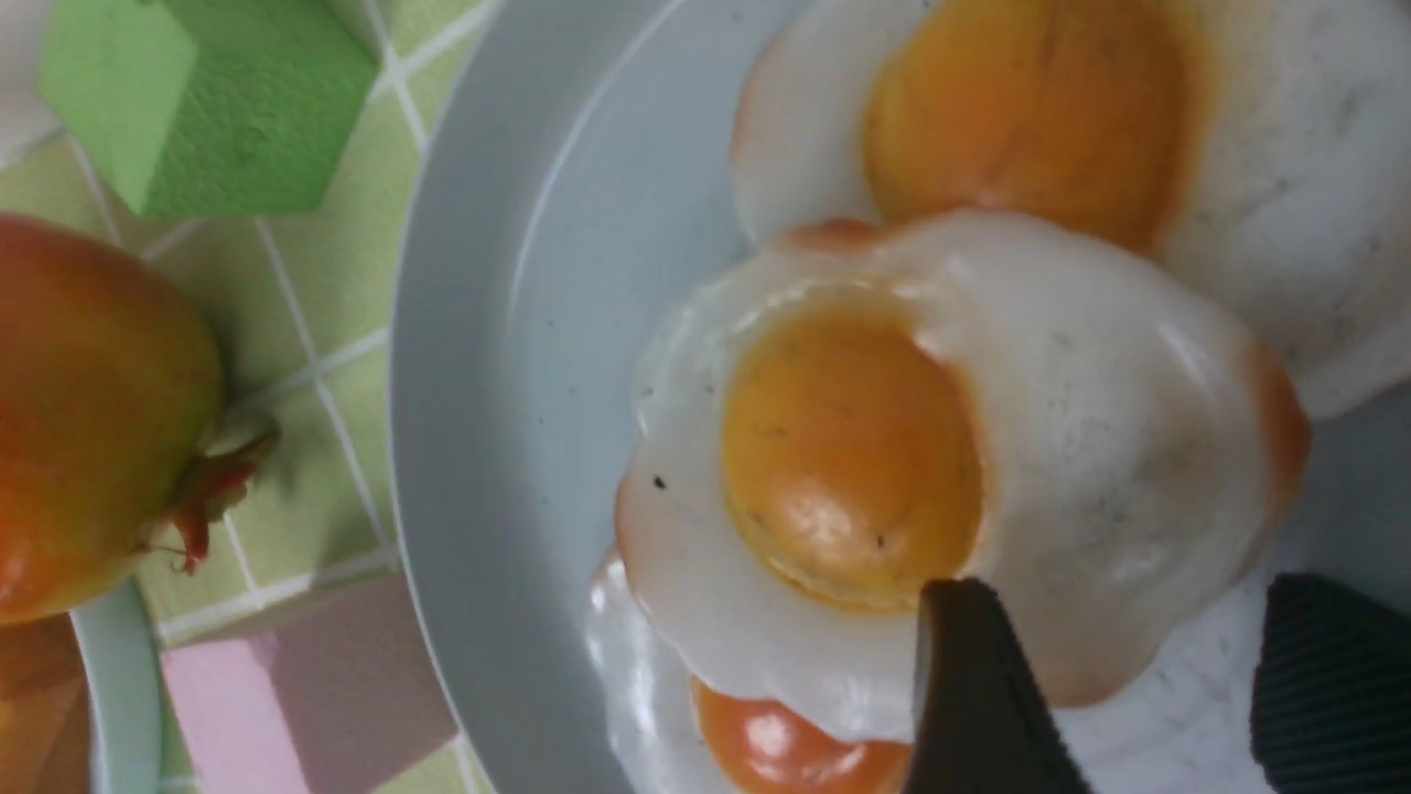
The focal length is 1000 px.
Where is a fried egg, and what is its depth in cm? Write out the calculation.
Position in the image: (952, 400)
Edges: (616, 507), (1308, 440)
Apparent size = √((1308 - 616)² + (507 - 440)²) = 695 px
True size ≈ 9.1 cm
Depth = focal length × true size / apparent size = 1000 × 9.1 / 695 = 13.1 cm
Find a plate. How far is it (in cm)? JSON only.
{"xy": [570, 216], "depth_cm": 16.5}
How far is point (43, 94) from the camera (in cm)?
17.9
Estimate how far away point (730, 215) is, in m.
0.149
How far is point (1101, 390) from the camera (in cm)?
11.1
